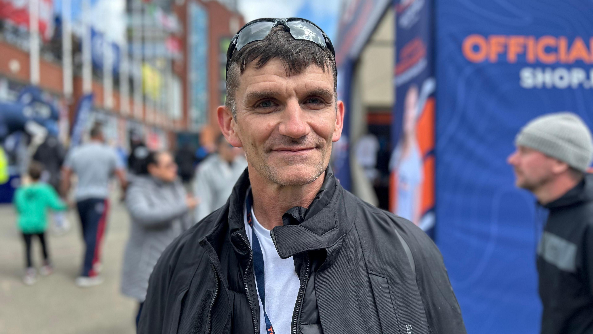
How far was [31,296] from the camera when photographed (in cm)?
502

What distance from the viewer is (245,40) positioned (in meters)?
1.35

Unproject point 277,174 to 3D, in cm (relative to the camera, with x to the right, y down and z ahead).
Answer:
(-6, 2, 134)

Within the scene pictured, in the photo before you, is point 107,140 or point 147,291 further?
point 107,140

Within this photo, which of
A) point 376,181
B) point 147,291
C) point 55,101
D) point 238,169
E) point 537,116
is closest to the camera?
point 147,291

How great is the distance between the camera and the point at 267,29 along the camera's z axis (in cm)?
135

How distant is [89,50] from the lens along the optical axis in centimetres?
2105

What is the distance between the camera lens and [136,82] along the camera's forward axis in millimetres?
30281

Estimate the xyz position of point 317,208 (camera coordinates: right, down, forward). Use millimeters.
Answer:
(65, 128, 1306)

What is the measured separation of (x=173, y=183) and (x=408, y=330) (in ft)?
9.90

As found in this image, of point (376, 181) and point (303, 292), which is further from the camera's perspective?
point (376, 181)

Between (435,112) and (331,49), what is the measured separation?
6.92 ft

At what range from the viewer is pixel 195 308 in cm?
130

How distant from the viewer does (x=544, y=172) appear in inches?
91.3

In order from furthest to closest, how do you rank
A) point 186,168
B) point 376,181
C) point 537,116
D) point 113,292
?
point 186,168 > point 376,181 > point 113,292 > point 537,116

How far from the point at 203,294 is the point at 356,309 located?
47 cm

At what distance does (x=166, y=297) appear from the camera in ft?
4.70

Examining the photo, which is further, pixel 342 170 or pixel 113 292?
pixel 342 170

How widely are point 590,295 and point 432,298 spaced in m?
1.16

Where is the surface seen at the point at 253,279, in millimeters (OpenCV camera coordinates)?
(-131, 344, 1297)

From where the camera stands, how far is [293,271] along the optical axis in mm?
1313

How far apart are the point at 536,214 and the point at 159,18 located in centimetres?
4023

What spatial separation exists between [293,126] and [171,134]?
4083cm
